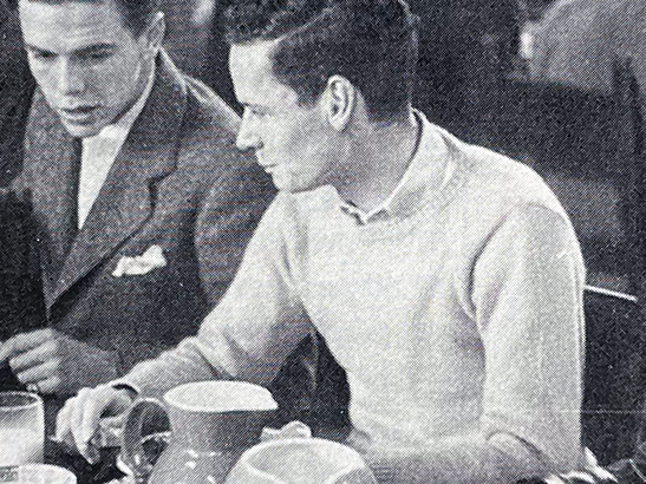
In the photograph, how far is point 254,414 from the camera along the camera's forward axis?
1342 mm

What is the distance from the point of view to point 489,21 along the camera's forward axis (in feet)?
5.22

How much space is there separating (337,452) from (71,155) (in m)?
0.61

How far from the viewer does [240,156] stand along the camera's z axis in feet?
5.33

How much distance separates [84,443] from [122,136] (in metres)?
0.38

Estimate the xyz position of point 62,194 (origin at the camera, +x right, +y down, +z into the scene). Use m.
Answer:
(-0.33, -0.06, 1.69)

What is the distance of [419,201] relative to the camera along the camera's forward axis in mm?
1579

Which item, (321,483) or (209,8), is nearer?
(321,483)

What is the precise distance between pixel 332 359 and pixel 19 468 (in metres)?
0.39

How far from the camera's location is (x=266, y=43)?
157cm

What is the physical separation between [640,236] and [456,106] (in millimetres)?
268

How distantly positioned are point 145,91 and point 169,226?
0.55ft

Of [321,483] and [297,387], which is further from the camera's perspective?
[297,387]

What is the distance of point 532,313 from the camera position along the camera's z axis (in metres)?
1.56

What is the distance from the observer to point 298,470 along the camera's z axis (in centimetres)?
125

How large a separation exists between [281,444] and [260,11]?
1.80 feet

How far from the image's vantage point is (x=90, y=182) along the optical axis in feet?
5.52

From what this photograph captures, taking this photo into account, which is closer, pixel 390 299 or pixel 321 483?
pixel 321 483

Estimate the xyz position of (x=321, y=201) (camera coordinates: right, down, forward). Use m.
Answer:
(0.00, -0.05, 1.61)

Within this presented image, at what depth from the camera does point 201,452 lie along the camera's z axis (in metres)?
1.34

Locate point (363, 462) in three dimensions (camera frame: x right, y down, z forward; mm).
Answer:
(38, 210, 1269)
